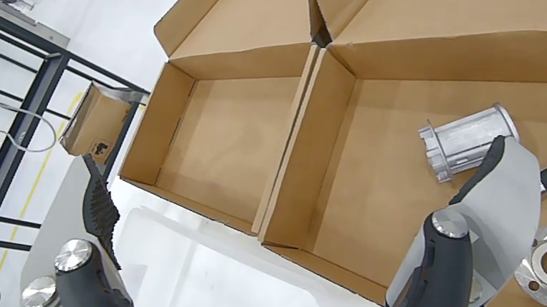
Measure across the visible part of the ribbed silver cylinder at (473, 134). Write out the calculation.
Actual size ≈ 6.7 cm
Opposite edges: (427, 158), (510, 117)
Size in pixels = √((510 - 427)² + (158 - 117)²) = 93 px
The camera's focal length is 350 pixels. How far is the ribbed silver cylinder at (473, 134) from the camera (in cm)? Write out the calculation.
Depth = focal length · actual size / size in pixels = 350 · 6.7 / 93 = 25.2 cm
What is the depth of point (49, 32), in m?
3.860
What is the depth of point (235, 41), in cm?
49.3
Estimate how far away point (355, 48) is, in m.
0.344
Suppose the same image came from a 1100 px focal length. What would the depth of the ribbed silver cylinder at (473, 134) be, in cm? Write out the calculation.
Depth = focal length · actual size / size in pixels = 1100 · 6.7 / 93 = 79.2 cm
